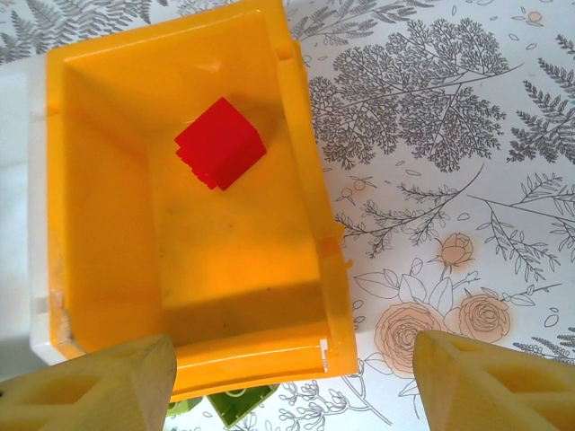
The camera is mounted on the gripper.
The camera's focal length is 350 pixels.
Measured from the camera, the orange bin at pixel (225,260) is 22 cm away.
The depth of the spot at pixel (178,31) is 16 cm.
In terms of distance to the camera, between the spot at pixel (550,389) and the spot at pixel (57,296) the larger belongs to the spot at pixel (57,296).
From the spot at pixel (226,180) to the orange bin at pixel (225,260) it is 5 cm.
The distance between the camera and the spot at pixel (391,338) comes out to 20 cm.
